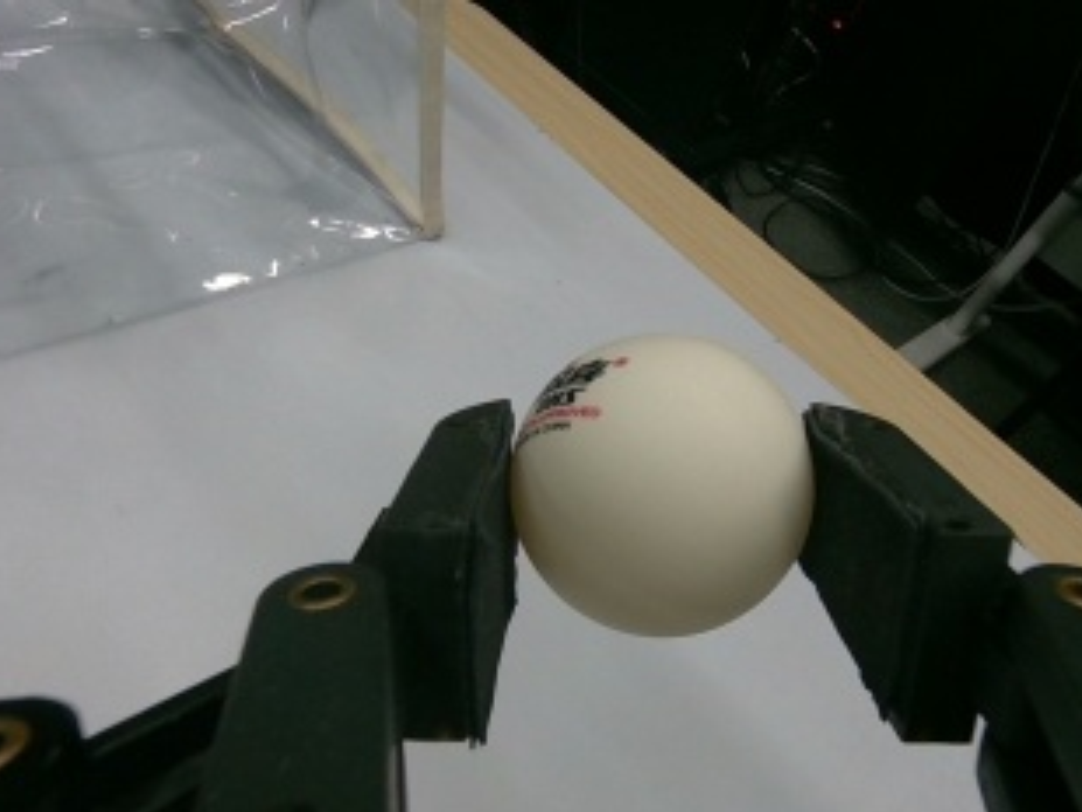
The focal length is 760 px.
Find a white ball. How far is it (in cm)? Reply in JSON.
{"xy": [663, 484], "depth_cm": 8.5}
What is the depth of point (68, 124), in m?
0.352
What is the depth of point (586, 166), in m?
0.488
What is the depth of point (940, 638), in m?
0.073
